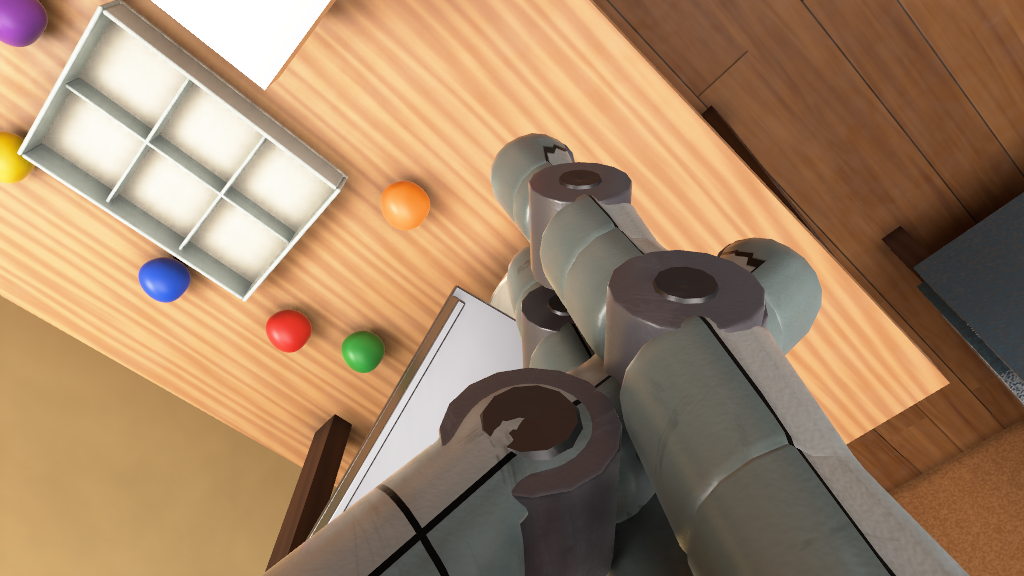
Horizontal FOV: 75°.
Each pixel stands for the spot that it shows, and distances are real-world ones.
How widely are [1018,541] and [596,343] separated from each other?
2207 mm

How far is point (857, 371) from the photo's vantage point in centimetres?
72.1

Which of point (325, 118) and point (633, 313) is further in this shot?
point (325, 118)

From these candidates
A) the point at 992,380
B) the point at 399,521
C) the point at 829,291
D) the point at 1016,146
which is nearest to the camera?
the point at 399,521

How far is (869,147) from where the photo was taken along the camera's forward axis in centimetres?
148.0

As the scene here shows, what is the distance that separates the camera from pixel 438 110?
0.572 m

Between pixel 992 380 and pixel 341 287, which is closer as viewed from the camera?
pixel 341 287

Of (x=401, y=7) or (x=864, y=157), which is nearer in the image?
(x=401, y=7)

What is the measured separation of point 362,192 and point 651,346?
1.877 ft

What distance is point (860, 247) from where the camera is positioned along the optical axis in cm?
161.5

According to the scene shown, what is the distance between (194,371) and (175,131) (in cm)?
27.8

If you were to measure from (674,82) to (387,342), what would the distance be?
97.8cm

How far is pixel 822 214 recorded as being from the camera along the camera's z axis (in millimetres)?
1569

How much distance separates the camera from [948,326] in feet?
5.699

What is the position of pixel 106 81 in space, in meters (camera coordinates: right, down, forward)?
(-0.338, -0.172, 0.557)

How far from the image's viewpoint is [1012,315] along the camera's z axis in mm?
1203

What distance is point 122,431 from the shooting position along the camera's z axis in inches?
56.42

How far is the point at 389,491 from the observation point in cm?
6.6

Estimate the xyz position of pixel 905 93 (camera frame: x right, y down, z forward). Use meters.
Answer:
(0.833, -0.412, 1.415)

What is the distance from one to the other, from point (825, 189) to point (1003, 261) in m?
0.380

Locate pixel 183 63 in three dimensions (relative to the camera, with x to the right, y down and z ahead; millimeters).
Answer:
(-260, -178, 530)

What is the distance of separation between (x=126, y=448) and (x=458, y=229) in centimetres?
116.4

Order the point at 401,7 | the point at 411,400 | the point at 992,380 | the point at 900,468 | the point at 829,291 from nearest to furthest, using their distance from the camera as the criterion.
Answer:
1. the point at 401,7
2. the point at 411,400
3. the point at 829,291
4. the point at 992,380
5. the point at 900,468
